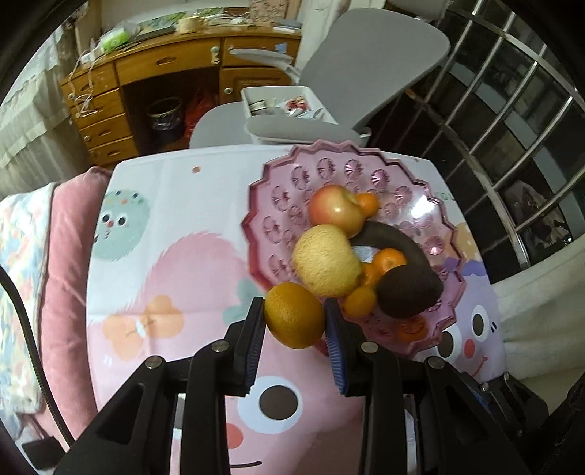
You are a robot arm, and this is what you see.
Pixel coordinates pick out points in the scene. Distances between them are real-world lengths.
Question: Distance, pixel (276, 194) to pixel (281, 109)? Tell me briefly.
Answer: ~60.5 cm

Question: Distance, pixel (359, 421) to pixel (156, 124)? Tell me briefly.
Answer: ~150.0 cm

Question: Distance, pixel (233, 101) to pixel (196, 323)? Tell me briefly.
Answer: ~104.8 cm

